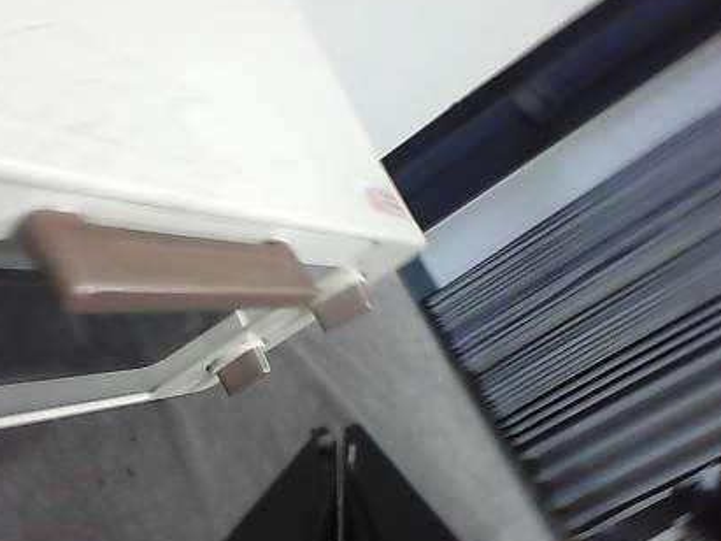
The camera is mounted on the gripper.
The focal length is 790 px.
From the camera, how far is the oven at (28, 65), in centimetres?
21.0 centimetres
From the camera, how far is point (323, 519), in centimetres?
9.4 centimetres
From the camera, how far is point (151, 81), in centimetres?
26.6 centimetres
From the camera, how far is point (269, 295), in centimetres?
28.6 centimetres
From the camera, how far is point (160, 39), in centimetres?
29.0 centimetres
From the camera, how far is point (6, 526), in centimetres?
37.1 centimetres
